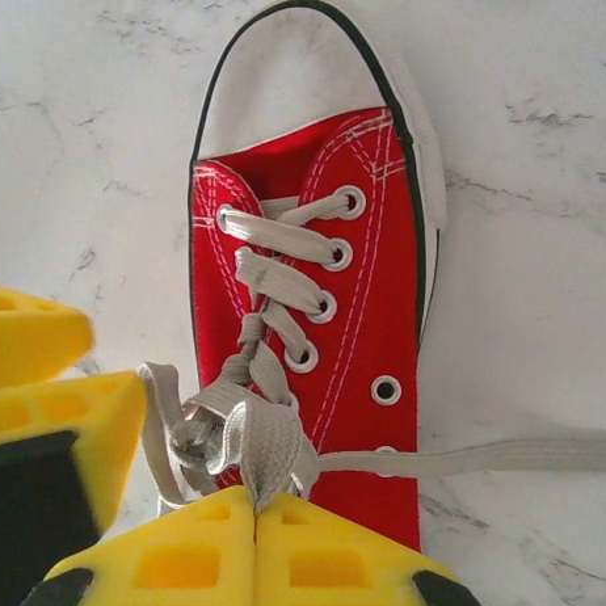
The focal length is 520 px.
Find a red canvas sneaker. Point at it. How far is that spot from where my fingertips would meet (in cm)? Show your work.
Where the fingertips would meet: at (256, 518), depth ≈ 9.3 cm
Red canvas sneaker: at (319, 189), depth ≈ 15.1 cm
Ahead = object depth - fingertip depth = 15.1 - 9.3 = 5.8 cm
Right of the fingertips ≈ 1.9 cm
Down from the fingertips ≈ -7.4 cm
Distance = √(ahead² + right² + down²) = √(5.8² + 1.9² + (-7.4)²) = 9.6 cm
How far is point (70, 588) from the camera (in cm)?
6.1
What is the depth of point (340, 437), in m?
0.14
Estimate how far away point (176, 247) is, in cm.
22.8
